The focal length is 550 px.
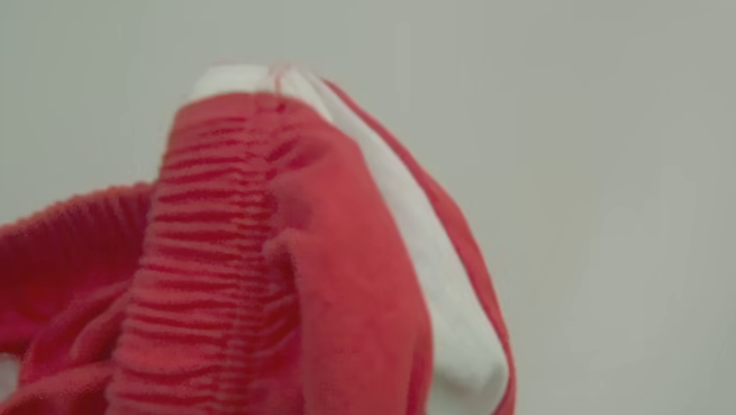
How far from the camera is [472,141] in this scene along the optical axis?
0.43 metres

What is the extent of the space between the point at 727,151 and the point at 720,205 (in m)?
0.05

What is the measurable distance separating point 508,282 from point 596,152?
129 mm

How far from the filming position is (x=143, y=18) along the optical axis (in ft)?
1.10

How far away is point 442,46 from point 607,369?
1.142 ft

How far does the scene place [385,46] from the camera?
39.1 centimetres

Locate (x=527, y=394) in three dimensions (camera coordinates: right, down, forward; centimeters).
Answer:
(15.0, 17.3, 49.2)

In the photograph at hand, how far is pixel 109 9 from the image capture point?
0.33 m

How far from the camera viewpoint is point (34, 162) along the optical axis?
1.051ft

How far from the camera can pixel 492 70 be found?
1.389 ft

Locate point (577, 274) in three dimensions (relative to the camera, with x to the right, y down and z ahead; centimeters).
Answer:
(18.6, 5.9, 48.8)

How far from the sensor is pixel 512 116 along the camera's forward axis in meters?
0.44

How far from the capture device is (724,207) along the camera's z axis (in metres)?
0.55

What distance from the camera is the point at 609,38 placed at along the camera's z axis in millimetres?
459

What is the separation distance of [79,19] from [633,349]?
1.745ft

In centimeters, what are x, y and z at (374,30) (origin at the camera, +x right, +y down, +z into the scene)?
(0.4, -11.2, 38.7)

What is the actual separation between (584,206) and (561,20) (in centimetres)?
14.7

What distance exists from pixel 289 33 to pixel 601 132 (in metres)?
0.27
